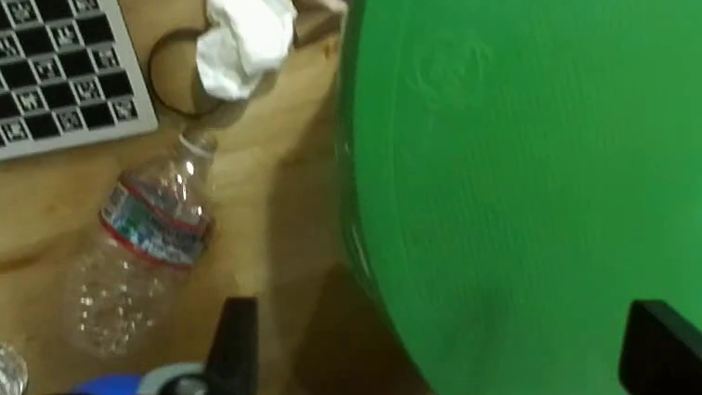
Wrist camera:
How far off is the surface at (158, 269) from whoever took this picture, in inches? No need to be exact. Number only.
20

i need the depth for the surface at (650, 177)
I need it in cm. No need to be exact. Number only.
30

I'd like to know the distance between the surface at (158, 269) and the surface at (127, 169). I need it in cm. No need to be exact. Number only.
8

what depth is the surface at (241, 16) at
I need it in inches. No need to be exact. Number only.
18

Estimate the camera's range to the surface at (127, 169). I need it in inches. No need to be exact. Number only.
20

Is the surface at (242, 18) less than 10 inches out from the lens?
Nope

